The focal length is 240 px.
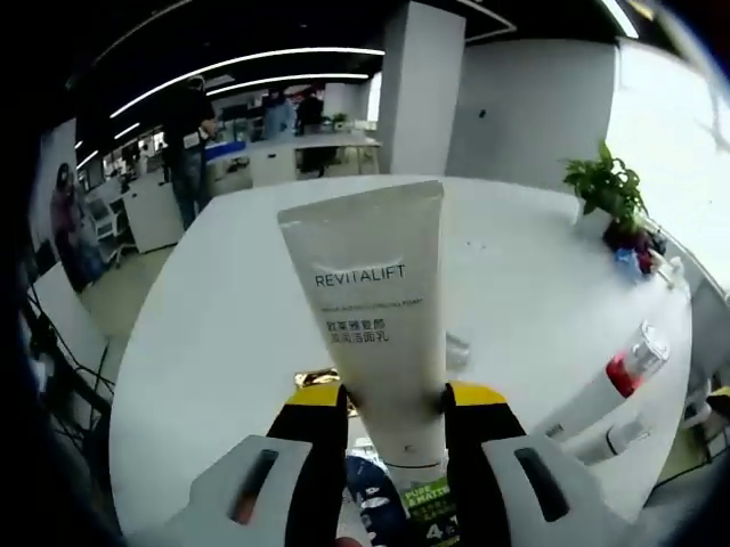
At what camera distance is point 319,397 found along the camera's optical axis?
91 millimetres

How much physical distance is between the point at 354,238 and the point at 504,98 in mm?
3138

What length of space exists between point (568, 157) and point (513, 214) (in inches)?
73.02

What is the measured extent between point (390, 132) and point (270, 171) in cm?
130.8

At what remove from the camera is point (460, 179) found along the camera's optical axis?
98.6 cm

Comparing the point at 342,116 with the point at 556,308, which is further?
the point at 342,116

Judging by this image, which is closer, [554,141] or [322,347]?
[322,347]

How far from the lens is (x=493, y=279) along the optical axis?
1.320 feet

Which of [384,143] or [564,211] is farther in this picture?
[384,143]

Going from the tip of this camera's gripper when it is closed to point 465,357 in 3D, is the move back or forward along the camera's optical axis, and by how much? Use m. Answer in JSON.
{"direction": "forward", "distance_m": 0.124}

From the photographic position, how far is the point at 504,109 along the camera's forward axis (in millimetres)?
2034

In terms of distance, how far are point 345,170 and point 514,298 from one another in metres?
3.157

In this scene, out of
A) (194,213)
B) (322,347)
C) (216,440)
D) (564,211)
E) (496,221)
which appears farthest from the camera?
(194,213)

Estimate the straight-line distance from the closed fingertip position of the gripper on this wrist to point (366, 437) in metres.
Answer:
0.120

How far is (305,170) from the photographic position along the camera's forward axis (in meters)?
2.656

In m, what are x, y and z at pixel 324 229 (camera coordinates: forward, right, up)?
(0.077, -0.021, 0.017)

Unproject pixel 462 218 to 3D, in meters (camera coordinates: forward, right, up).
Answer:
(0.610, 0.197, 0.168)

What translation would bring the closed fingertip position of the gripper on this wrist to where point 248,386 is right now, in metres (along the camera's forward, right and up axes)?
(0.090, -0.152, -0.066)

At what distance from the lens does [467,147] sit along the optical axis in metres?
2.749

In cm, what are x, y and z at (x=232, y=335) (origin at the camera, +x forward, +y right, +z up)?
(26.5, -20.6, -7.2)

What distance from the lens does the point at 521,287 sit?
390 millimetres

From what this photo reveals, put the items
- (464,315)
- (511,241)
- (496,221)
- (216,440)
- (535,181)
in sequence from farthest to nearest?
(535,181)
(496,221)
(511,241)
(464,315)
(216,440)

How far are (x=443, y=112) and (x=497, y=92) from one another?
81.3 cm

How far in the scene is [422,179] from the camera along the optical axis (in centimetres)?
90.0

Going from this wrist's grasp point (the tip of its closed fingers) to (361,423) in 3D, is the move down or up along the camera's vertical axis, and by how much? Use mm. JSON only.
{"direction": "down", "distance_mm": 87}

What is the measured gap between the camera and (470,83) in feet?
7.454

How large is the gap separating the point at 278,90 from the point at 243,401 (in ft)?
16.266
